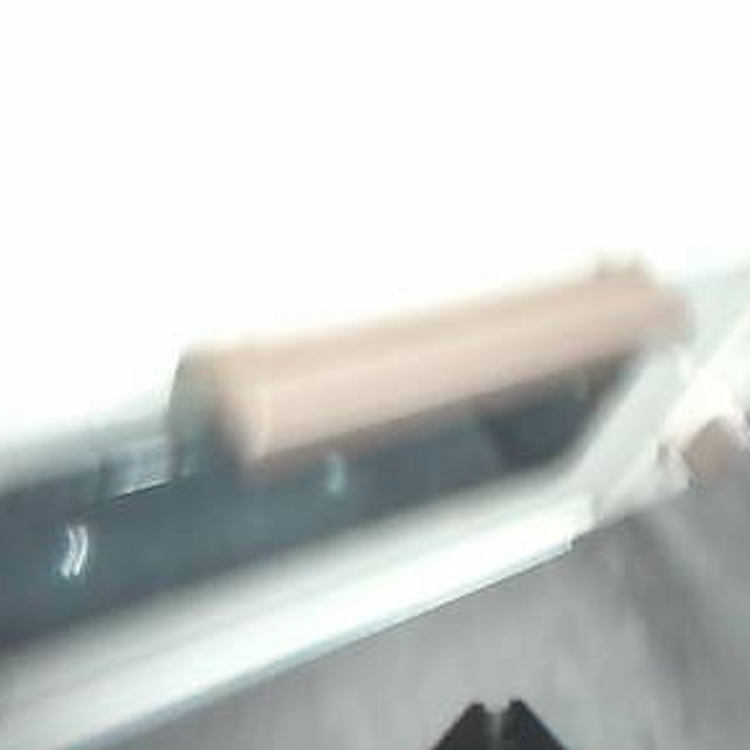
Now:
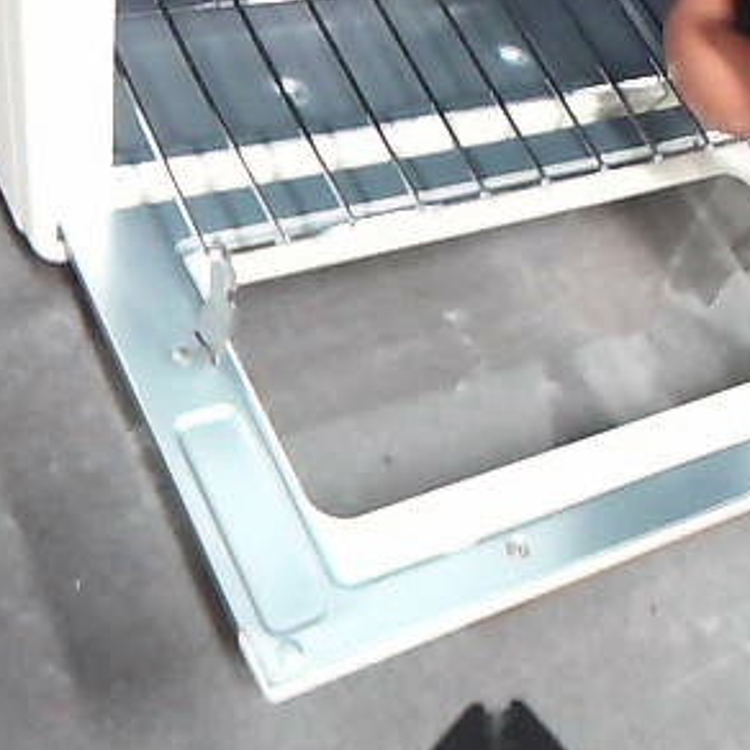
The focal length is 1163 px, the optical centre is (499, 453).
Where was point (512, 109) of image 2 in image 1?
[337, 549]
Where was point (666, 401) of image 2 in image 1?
out of view
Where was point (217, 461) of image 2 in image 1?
out of view
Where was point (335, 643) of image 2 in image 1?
out of view
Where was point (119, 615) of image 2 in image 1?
out of view
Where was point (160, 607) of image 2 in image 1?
out of view
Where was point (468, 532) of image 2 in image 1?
out of view
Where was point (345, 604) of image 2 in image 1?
out of view
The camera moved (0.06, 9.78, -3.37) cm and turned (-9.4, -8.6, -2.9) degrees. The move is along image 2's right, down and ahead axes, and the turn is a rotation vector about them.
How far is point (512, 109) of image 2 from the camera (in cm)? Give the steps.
Match in image 1: (337, 549)
Lens distortion: small
Without the rotation = (337, 549) rotated by (9.4, 8.6, 2.9) degrees = (513, 354)
Parallax in y = 354 - 109 = 245 px
Pixels from centre = 354 - 453 = -99 px
Depth = (focal length · move down - pixels from centre · move ahead) / parallax = (1163 · 9.78 - (-99) · (-3.37)) / 245 = (11374.14 - 333.63) / 245 = 11040.51 / 245 = 45.1 cm
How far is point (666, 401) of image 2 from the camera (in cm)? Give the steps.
Match in image 1: out of view, so can't triangulate
Depth ≈ 44.8 cm
